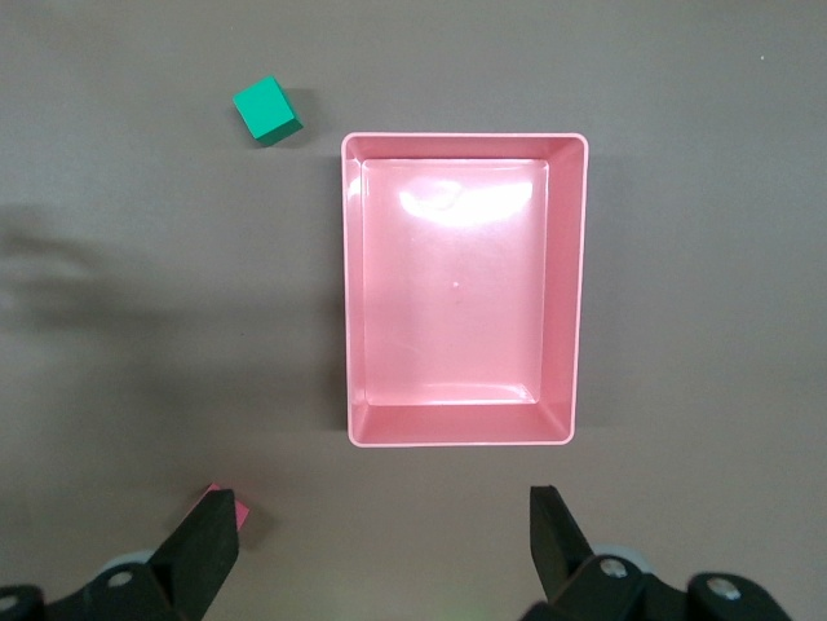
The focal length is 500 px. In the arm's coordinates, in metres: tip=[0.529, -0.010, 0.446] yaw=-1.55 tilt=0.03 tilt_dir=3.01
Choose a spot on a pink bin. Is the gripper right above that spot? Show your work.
Pink bin: at (352, 283)
Spot straight below the gripper: (406, 306)
Error right in the image ≈ -0.055 m
Error up in the image ≈ 0.035 m
Image right, in the arm's axes = (cos(yaw), sin(yaw)) = (cos(-1.55), sin(-1.55)) = (0.021, -1.000)
Image up, in the arm's axes = (-sin(yaw), cos(yaw)) = (1.000, 0.021)
Move = error right · image right + error up · image up = -0.055 · (0.021, -1.000) + 0.035 · (1.000, 0.021) = (0.034, 0.056) m
Target = tip + move = (0.529, -0.010) + (0.034, 0.056) = (0.563, 0.046) m
Distance to move = √(0.034² + 0.056²) = 0.066 m
Lined up (within 0.02 m)? 0.066 ≥ 0.02, so no
